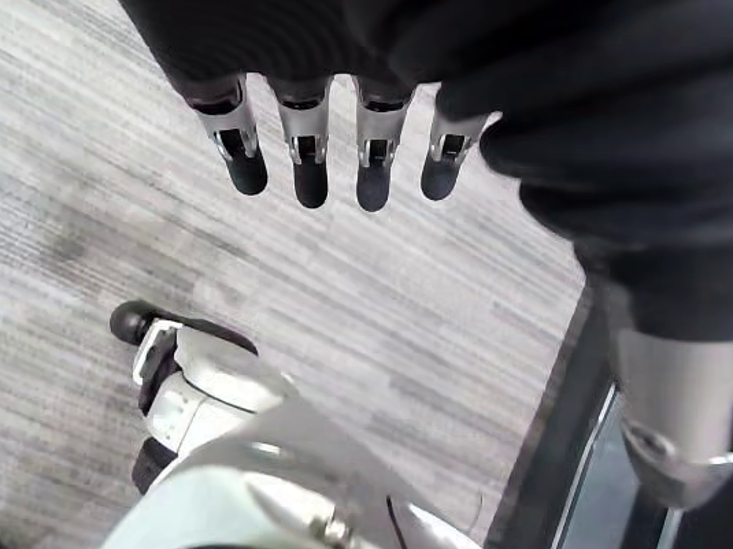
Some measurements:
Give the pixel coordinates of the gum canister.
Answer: I don't see any gum canister in this image.
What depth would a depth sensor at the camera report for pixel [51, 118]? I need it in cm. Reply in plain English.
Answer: The distance from the camera to pixel [51, 118] is 52.6 centimeters.
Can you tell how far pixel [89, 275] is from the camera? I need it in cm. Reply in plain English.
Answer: From the lens, pixel [89, 275] is about 51.9 centimeters away.
